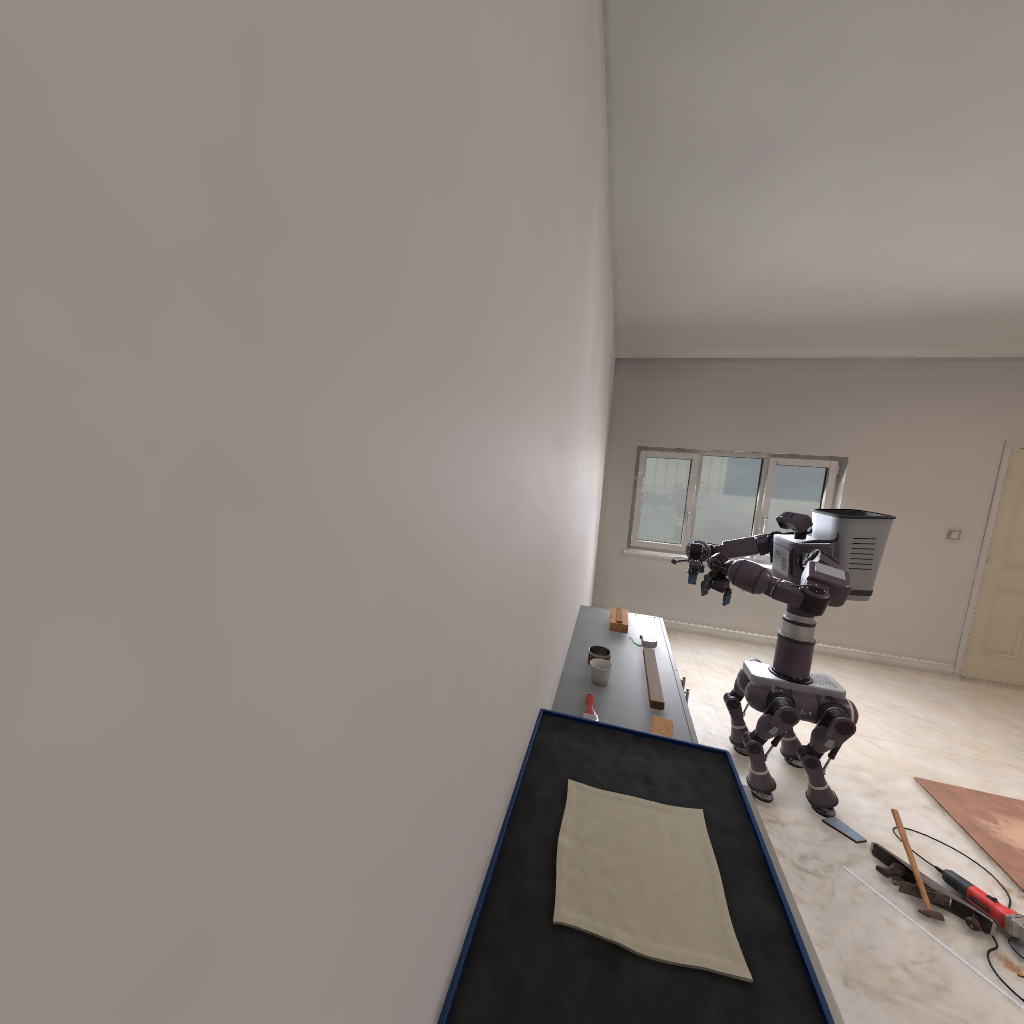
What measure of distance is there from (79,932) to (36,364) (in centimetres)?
16.5

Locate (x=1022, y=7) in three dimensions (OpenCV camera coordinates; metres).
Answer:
(1.142, -1.129, 0.878)

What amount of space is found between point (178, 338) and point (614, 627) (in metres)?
2.061

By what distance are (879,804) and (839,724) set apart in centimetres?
66.4

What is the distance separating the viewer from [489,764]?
58.4cm

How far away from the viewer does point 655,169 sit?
1.423 meters

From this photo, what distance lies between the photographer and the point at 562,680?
1.506 m

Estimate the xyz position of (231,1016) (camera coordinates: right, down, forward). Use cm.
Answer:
(-12.5, 22.5, 17.5)

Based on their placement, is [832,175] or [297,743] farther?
[832,175]

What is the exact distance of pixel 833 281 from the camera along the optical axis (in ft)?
7.003

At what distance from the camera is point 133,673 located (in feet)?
0.411

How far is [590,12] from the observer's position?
30.80 inches

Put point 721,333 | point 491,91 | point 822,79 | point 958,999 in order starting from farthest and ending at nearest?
point 721,333, point 958,999, point 822,79, point 491,91

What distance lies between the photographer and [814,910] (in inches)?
58.96

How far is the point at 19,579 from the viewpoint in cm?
9.9

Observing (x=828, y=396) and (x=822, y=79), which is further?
(x=828, y=396)

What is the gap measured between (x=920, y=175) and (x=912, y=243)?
53.2 centimetres

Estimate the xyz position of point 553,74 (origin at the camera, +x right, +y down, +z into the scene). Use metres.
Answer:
(0.059, -0.617, 0.554)

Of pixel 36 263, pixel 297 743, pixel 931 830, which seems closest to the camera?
pixel 36 263

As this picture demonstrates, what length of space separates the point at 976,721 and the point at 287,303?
458.5cm

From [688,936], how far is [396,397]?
32.19 inches

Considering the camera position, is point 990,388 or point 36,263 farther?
point 990,388

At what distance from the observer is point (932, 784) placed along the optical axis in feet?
7.047
